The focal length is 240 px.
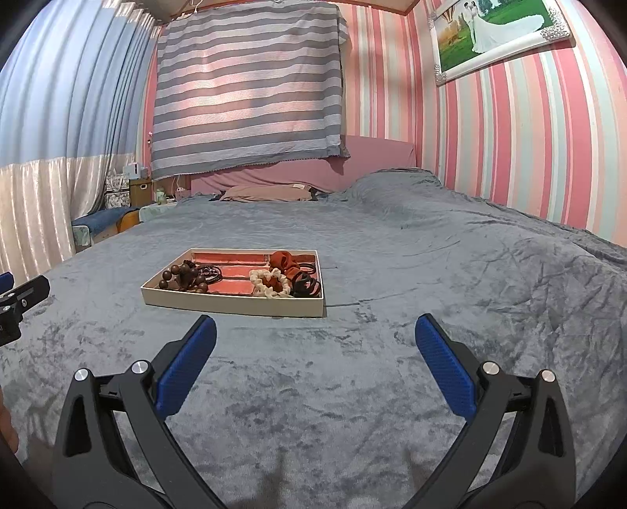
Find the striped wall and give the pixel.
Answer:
(549, 137)

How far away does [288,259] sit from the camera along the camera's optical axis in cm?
46.3

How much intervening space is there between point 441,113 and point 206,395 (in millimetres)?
2097

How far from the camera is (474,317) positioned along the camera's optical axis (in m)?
0.332

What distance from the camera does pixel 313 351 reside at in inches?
11.74

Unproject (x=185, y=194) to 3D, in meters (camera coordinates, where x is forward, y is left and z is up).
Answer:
(1.917, 1.144, 0.493)

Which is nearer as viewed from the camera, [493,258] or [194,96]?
[493,258]

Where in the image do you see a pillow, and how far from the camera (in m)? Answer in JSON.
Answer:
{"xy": [270, 193], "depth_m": 1.744}

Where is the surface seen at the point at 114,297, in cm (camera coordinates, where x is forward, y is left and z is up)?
(36.2, 40.4, -9.8)

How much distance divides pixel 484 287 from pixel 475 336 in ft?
0.483

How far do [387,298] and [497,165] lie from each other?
3.980ft

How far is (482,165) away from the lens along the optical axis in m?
1.144

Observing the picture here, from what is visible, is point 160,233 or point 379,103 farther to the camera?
point 379,103

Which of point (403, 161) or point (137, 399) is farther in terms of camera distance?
point (403, 161)

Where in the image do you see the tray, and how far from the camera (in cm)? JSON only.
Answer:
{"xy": [235, 304], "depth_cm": 36.1}

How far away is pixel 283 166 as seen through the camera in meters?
1.899

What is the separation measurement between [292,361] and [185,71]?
7.966ft

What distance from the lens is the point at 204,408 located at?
0.618 feet

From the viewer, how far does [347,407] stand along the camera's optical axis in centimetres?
20.9

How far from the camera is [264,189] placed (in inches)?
69.98
